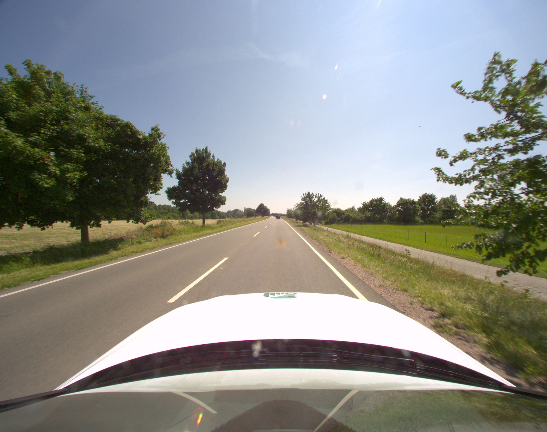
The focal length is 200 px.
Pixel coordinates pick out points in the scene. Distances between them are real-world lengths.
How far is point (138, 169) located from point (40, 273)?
15.9 feet

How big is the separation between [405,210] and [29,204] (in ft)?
210

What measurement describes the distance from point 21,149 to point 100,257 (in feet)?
13.3

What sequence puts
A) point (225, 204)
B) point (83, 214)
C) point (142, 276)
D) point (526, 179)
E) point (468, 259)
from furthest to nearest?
point (225, 204)
point (468, 259)
point (83, 214)
point (142, 276)
point (526, 179)

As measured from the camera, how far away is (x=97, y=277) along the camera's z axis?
533 cm

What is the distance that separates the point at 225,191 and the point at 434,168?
24.0 meters

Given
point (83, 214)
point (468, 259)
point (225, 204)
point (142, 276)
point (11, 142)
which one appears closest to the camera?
point (142, 276)

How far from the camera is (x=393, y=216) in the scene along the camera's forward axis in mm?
55984

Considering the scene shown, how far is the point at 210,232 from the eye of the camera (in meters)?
19.1

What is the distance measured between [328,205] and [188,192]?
63.3 feet

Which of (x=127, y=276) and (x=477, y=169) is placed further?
(x=127, y=276)

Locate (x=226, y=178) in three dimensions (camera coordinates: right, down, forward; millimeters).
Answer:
(-6099, -4253, 24387)

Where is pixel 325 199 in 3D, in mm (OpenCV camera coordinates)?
(7815, -2480, 33315)

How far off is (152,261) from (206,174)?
18.8m

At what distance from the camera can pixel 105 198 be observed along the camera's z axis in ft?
26.9

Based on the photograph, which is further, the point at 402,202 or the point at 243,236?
the point at 402,202

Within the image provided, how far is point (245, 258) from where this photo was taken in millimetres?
7309

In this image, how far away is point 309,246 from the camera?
10.1 metres

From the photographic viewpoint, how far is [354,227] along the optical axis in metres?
43.0

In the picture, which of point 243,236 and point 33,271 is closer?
point 33,271

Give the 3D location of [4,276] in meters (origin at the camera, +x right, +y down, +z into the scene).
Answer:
(-7.13, 1.59, 5.34)

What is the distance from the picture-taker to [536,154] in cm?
305

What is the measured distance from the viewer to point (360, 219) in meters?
53.9
